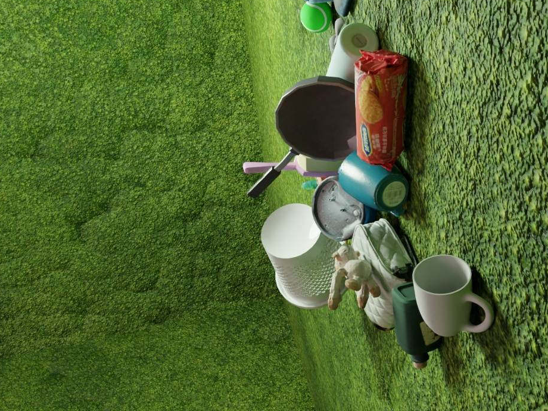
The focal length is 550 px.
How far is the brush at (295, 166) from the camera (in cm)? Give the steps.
Opposite edges: (242, 166), (337, 171)
True size across the view ~ 19.1 cm
Size in the image = sqrt((337 - 242)**2 + (171 - 166)**2) = 95 px
Depth = focal length * true size / size in the image = 550 * 19.1 / 95 = 110.6 cm
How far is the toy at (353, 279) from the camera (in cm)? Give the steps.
Opposite edges: (343, 243), (362, 309)
True size across the view ~ 11.0 cm
Size in the image = sqrt((362 - 343)**2 + (309 - 243)**2) = 69 px
Depth = focal length * true size / size in the image = 550 * 11.0 / 69 = 87.7 cm
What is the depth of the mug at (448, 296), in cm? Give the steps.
Opposite edges: (447, 254), (447, 336)
True size across the view ~ 10.2 cm
Size in the image = 336 - 254 = 82 px
Depth = focal length * true size / size in the image = 550 * 10.2 / 82 = 68.4 cm
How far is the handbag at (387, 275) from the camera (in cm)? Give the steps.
Opposite edges: (374, 222), (393, 328)
True size across the view ~ 18.8 cm
Size in the image = sqrt((393 - 374)**2 + (328 - 222)**2) = 108 px
Depth = focal length * true size / size in the image = 550 * 18.8 / 108 = 95.7 cm
